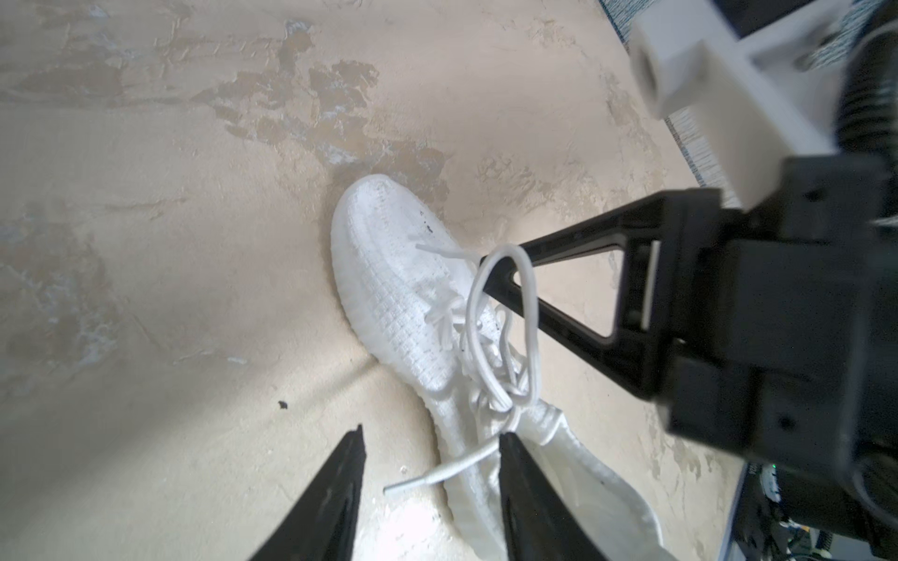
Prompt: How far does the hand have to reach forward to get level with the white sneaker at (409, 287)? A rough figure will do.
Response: 0.10 m

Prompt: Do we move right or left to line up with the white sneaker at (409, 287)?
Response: left

